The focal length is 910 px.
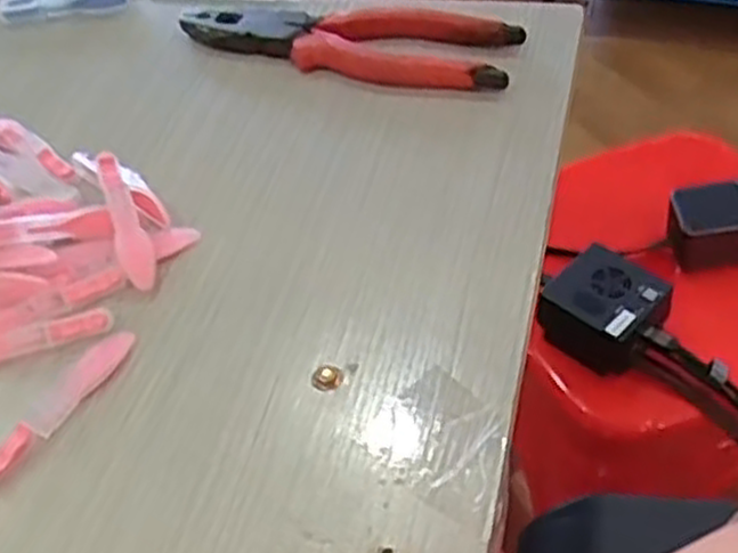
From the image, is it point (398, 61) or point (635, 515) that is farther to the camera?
point (398, 61)

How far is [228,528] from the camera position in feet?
1.07

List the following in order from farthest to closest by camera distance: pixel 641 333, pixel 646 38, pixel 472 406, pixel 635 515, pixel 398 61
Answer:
1. pixel 646 38
2. pixel 641 333
3. pixel 398 61
4. pixel 635 515
5. pixel 472 406

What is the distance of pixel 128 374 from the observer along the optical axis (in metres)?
0.38

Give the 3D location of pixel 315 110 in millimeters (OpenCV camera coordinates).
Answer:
(-27, -85, 472)

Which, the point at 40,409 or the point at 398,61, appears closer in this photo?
the point at 40,409

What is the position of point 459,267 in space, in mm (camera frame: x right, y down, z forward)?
(39, -4, 389)

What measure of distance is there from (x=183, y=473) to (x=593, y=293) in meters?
0.39

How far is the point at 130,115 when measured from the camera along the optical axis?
48.4cm

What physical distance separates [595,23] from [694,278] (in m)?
1.26

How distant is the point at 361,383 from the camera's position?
1.163ft

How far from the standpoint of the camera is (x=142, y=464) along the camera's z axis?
0.35 meters

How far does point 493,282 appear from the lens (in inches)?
14.84

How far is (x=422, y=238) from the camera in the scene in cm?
40.3

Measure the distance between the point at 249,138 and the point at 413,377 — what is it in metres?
0.17

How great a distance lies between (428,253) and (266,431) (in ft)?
0.34

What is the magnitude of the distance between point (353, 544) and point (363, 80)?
25.2 centimetres

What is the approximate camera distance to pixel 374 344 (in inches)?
14.34

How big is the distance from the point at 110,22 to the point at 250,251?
22.4cm

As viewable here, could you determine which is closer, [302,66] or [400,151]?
[400,151]

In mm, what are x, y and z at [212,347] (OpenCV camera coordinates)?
(-64, 29, 382)

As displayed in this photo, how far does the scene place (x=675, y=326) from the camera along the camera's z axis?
737 millimetres

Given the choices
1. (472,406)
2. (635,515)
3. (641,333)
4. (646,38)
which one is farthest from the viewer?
(646,38)
